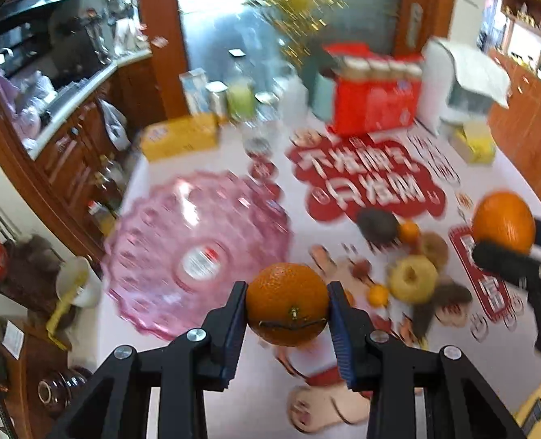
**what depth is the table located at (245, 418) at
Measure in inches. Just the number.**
9.4

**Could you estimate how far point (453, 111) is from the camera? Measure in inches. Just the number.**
19.8

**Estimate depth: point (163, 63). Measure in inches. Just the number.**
20.4

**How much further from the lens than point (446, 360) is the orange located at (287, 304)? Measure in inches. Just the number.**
1.6

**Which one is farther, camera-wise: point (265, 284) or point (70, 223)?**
point (70, 223)

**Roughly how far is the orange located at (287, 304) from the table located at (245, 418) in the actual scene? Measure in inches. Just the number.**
10.3

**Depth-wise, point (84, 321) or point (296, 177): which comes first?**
point (296, 177)

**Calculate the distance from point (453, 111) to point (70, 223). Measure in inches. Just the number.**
62.2

